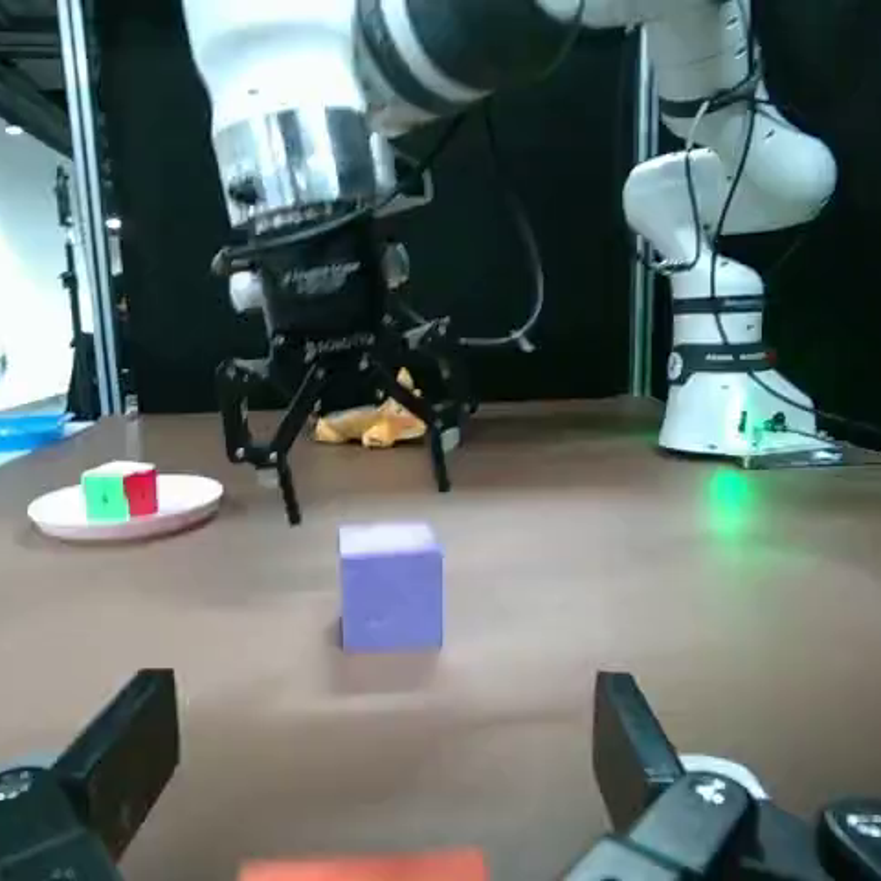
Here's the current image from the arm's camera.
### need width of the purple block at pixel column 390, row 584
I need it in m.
0.060 meters

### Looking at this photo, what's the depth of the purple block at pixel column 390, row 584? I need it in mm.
415 millimeters

